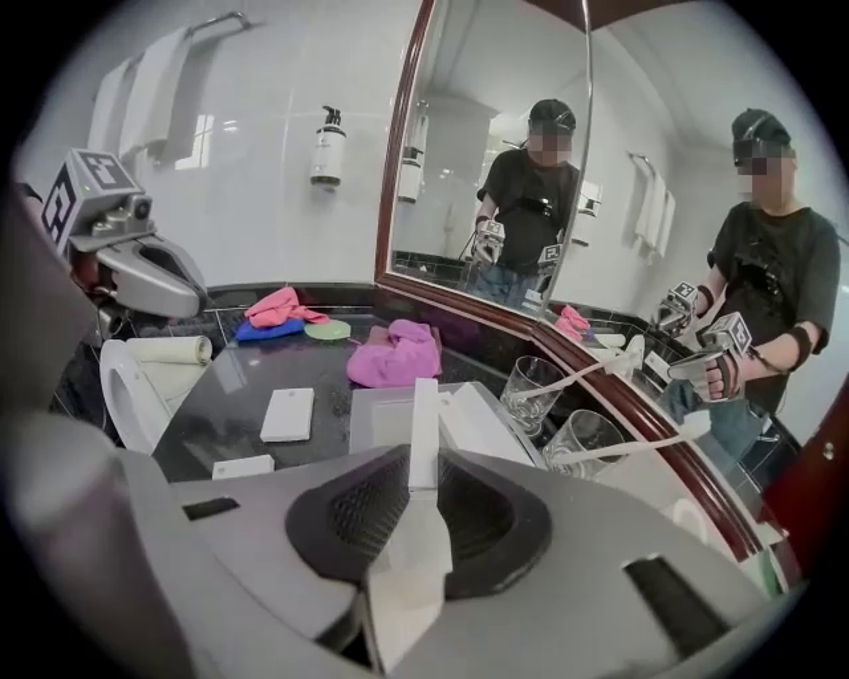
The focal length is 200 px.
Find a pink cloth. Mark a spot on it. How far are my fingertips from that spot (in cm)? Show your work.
Where the fingertips would meet: at (414, 437), depth ≈ 10.7 cm
Pink cloth: at (393, 360), depth ≈ 31.9 cm
Forward = object depth − fingertip depth = 31.9 − 10.7 = 21.2 cm
Right of the fingertips ≈ -4.7 cm
Down from the fingertips ≈ -2.6 cm
Straight-line distance = √(forward² + right² + down²) = √(21.2² + (-4.7)² + (-2.6)²) = 21.9 cm
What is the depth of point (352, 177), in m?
0.352
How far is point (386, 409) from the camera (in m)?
0.235
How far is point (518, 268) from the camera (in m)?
0.315
